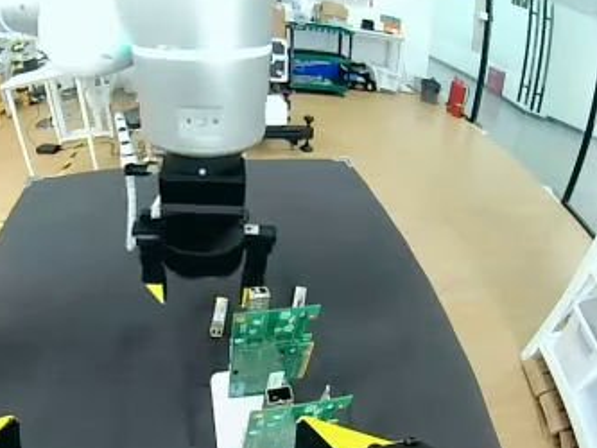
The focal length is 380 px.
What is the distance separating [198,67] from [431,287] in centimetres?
44.7

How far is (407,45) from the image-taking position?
463.4 centimetres

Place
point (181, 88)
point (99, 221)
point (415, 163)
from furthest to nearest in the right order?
point (415, 163), point (99, 221), point (181, 88)

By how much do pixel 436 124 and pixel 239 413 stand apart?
392.3 centimetres

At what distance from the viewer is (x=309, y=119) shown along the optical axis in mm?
2591

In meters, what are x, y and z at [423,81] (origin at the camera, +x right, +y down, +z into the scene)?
(1.761, -1.869, 4.576)

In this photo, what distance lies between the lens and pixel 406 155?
2.894 metres

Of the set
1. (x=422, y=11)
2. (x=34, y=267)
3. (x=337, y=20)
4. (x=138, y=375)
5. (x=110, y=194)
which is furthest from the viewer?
(x=422, y=11)

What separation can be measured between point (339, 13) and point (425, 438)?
4.670 meters

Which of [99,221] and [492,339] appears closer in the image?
[99,221]

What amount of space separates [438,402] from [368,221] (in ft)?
1.083

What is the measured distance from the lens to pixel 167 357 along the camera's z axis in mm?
372

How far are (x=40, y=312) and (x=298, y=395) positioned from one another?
13.16 inches

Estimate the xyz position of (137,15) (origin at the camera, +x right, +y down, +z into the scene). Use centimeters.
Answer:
(-8.8, -13.9, 20.1)

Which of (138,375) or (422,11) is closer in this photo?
(138,375)

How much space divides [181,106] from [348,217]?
44.5cm

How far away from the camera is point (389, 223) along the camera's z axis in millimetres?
650

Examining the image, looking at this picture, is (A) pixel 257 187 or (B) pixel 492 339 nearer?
(A) pixel 257 187

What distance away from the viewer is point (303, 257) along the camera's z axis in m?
0.544

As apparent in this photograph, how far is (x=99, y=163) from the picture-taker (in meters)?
2.220

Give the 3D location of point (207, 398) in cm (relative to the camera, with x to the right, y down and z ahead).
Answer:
(-8.5, 17.4, 34.1)

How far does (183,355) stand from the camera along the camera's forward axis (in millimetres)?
378

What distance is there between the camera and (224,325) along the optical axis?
423mm
